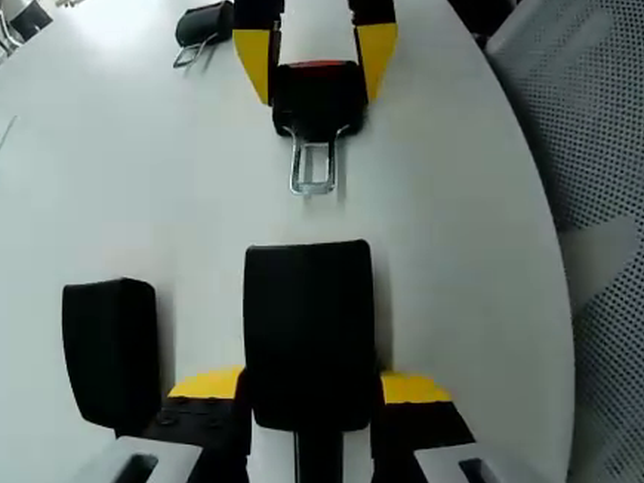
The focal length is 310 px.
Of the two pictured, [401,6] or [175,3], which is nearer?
[401,6]

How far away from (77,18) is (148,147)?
20.41 inches

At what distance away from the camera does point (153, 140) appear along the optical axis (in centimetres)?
18.5

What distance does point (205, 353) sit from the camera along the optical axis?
0.14 m

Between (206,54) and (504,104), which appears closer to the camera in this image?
(504,104)

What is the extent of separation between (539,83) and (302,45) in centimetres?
18.1

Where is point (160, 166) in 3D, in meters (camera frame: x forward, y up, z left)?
(0.176, 0.046, 0.102)

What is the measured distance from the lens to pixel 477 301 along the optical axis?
0.437ft

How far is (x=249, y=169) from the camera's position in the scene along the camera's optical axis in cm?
16.7

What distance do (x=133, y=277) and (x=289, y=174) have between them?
0.10m

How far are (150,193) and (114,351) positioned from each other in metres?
0.10

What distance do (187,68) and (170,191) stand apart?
0.12 meters

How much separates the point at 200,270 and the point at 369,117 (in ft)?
0.41

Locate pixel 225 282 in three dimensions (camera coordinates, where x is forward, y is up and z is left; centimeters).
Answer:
(14.8, -2.0, 4.7)

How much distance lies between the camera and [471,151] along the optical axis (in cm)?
15.9

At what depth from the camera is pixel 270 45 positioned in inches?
5.48

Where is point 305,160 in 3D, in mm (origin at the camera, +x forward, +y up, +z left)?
(166, 44, 9)

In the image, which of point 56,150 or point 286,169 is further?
point 56,150

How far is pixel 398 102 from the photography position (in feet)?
0.57

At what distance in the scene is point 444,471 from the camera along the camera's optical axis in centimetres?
5.0

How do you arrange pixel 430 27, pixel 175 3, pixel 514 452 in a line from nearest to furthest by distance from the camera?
1. pixel 514 452
2. pixel 430 27
3. pixel 175 3

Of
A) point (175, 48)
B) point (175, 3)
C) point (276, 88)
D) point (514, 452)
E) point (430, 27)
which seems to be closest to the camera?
point (514, 452)

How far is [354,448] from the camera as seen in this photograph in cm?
11.7
